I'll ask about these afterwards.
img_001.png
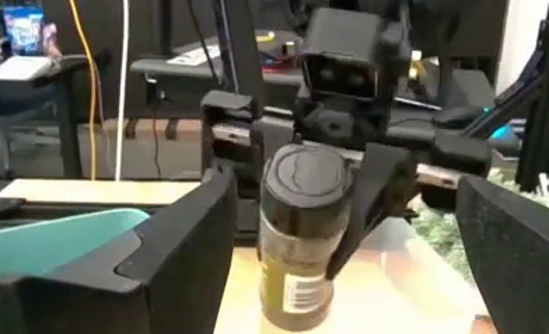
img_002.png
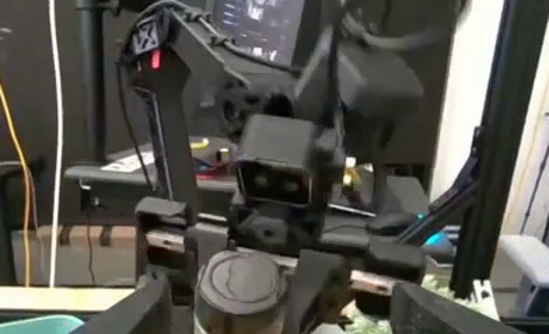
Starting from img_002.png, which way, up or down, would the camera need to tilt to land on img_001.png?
down
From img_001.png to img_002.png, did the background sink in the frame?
yes
